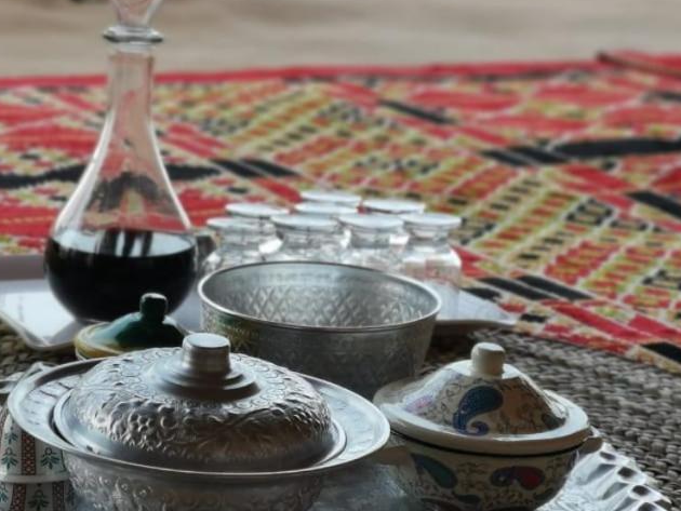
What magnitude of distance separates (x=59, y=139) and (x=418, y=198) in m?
0.51

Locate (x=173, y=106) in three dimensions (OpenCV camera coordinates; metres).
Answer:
(-0.26, -0.23, 2.58)

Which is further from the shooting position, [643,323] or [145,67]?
[643,323]

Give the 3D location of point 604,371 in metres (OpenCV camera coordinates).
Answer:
(0.22, 0.10, 1.41)

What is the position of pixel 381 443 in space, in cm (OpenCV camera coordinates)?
(2, 10, 89)

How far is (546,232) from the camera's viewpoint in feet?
6.72

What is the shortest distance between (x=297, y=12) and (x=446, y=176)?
4.89 feet

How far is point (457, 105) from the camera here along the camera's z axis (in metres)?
2.78

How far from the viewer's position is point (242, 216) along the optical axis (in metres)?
1.36

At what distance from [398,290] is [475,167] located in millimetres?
1195

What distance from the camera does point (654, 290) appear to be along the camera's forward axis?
5.94 ft

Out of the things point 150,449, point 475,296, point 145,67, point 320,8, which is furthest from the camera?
point 320,8

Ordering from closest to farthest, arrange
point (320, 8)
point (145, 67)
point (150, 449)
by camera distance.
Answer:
1. point (150, 449)
2. point (145, 67)
3. point (320, 8)

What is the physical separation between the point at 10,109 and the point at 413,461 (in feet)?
5.39

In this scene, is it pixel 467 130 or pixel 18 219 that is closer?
pixel 18 219

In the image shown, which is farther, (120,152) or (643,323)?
(643,323)

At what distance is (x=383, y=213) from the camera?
1.41 meters

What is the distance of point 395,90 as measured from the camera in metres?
2.86

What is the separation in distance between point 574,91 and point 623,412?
1734 millimetres

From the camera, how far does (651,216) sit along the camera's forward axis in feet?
7.14

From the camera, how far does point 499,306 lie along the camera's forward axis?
1.68 meters

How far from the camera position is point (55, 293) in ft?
4.36

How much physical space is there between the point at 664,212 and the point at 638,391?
879 millimetres
